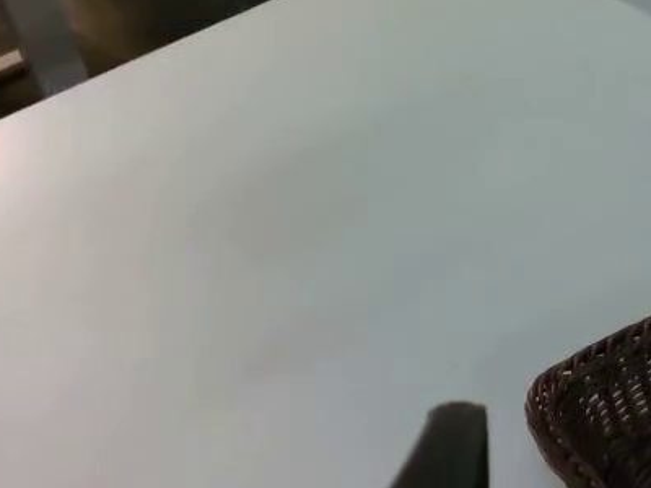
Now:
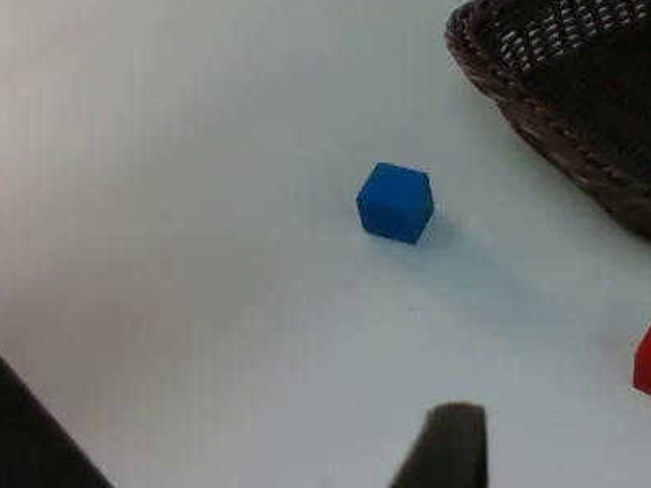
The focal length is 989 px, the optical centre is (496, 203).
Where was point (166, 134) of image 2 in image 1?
[237, 480]
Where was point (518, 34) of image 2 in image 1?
[601, 397]
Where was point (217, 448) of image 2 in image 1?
out of view
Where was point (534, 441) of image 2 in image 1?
out of view
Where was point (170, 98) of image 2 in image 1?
[244, 433]
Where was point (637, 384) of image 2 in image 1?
out of view
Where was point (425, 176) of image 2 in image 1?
out of view
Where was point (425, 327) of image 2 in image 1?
out of view
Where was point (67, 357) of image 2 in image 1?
out of view
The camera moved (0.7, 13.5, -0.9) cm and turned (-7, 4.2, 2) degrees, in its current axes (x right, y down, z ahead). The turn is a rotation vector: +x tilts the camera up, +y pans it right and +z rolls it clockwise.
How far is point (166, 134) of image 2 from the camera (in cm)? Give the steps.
In image 1: (237, 480)
Lens distortion: small
Without the rotation = (237, 480) rotated by (7, -4.2, -2) degrees = (174, 368)
Shift in y = 368 − 134 = 234 px
Pixels from centre = 368 − 203 = 165 px
Depth = (focal length × move down − pixels from centre × move ahead) / shift = (989 × 13.5 − 165 × (-0.9)) / 234 = (13351.5 − (-148.5)) / 234 = 13500 / 234 = 57.7 cm
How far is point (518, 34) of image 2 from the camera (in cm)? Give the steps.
In image 1: (601, 397)
Lens distortion: small
Without the rotation = (601, 397) rotated by (7, -4.2, -2) degrees = (531, 271)
Shift in y = 271 − 34 = 237 px
Pixels from centre = 271 − 203 = 68 px
Depth = (focal length × move down − pixels from centre × move ahead) / shift = (989 × 13.5 − 68 × (-0.9)) / 237 = (13351.5 − (-61.2)) / 237 = 13412.7 / 237 = 56.6 cm
